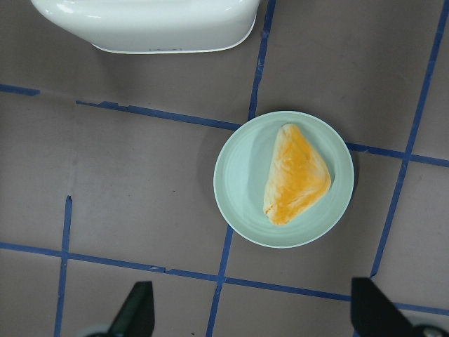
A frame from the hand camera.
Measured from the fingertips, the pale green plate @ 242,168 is 322 millimeters away.
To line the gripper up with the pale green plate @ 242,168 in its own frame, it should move 11 millimeters to the right and 29 millimeters up.
